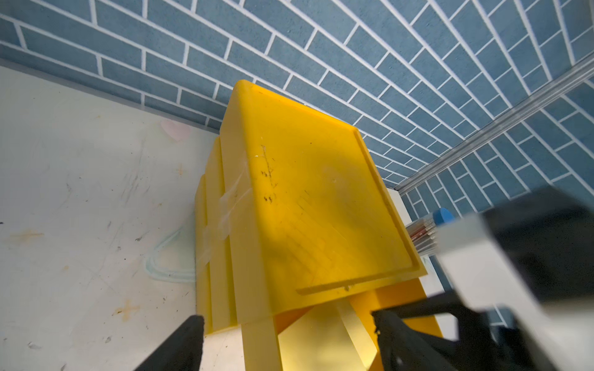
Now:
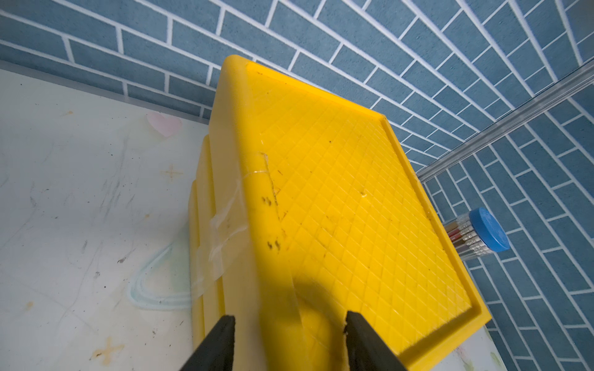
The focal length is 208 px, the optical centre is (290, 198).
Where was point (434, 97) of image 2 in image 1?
[409, 117]
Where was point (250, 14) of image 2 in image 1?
[253, 44]
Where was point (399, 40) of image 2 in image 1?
[375, 69]
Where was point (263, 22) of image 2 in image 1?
[263, 51]
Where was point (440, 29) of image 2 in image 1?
[408, 61]
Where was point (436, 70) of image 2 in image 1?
[408, 93]
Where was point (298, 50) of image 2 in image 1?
[291, 73]
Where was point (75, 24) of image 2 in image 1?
[109, 46]
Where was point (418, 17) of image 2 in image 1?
[389, 52]
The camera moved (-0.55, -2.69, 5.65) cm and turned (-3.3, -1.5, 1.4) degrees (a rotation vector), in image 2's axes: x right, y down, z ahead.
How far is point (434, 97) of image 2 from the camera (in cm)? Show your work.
In image 1: (409, 117)
Lens distortion: small, but non-square pixels can throw off triangulation
Depth by eye ≈ 48.7 cm
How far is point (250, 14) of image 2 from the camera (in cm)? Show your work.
In image 1: (253, 44)
Lens distortion: small, but non-square pixels can throw off triangulation
Depth by eye ≈ 29.8 cm
